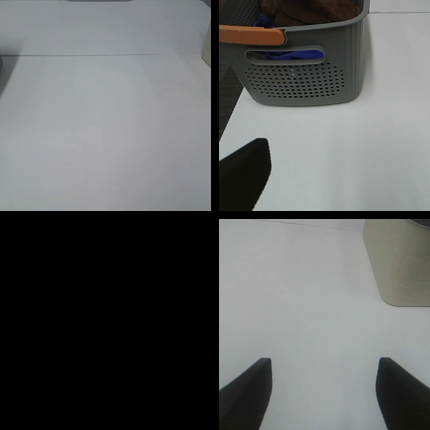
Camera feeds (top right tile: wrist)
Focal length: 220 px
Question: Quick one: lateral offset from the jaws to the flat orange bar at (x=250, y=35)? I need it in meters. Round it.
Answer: Left by 0.14 m

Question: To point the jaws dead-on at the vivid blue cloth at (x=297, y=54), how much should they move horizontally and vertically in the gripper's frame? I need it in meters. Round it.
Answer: Left by 0.10 m, up by 0.01 m

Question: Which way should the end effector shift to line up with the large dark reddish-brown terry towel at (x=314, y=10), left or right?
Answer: Left

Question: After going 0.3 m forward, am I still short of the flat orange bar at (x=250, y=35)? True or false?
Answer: False

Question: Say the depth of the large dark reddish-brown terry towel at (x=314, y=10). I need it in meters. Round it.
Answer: 0.47 m

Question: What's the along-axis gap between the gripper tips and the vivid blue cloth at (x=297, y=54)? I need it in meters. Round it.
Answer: 0.27 m

